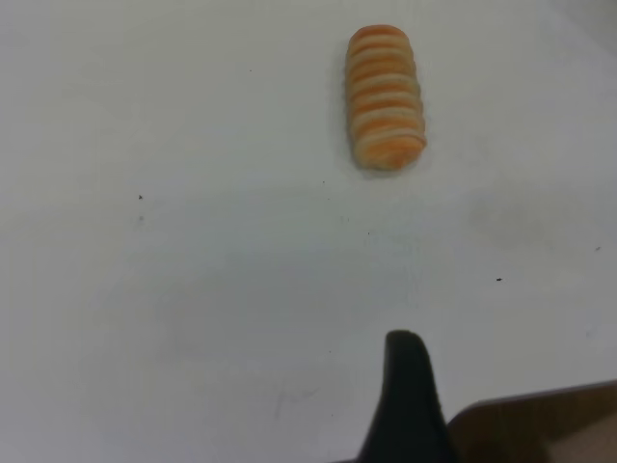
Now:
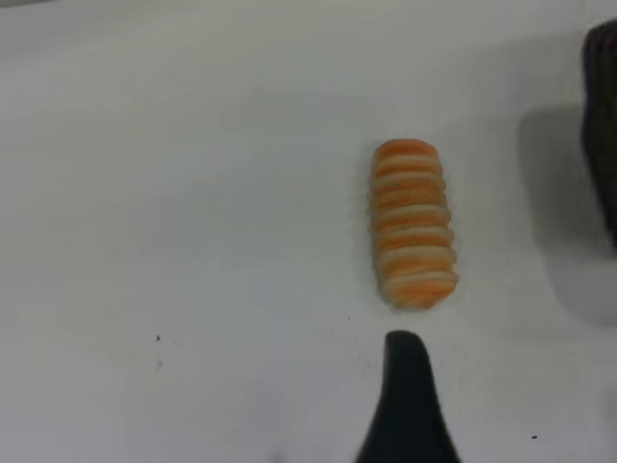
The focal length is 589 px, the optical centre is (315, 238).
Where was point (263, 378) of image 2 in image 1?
[241, 232]
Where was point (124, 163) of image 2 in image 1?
[112, 55]
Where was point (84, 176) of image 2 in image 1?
[73, 65]
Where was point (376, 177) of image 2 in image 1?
[350, 58]
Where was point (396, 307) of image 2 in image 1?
[368, 170]
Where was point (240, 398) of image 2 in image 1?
[218, 249]
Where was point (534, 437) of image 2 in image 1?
[498, 279]
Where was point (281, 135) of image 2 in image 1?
[261, 32]
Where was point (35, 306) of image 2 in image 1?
[22, 172]
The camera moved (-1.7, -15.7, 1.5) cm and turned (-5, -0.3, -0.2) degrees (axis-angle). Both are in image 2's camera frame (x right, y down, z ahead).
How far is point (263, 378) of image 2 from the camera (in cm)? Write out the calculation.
Same point in image 1: (241, 232)
Lens distortion: small
Without the rotation = (241, 232) rotated by (5, 0.3, 0.2) degrees = (244, 180)
Parallax in y = 180 - 378 = -198 px
Pixels from centre = 180 - 238 = -58 px
Depth = (focal length · move down - pixels from centre · move ahead) / parallax = (589 · (-15.7) - (-58) · 1.5) / (-198) = (-9247.3 - (-87)) / (-198) = -9160.3 / (-198) = 46.3 cm
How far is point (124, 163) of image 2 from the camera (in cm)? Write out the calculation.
Same point in image 1: (112, 55)
Lens distortion: small
Without the rotation = (112, 55) rotated by (5, 0.3, 0.2) degrees = (110, -3)
Parallax in y = -3 - 163 = -166 px
Pixels from centre = -3 - 238 = -241 px
Depth = (focal length · move down - pixels from centre · move ahead) / parallax = (589 · (-15.7) - (-241) · 1.5) / (-166) = (-9247.3 - (-361.5)) / (-166) = -8885.8 / (-166) = 53.5 cm
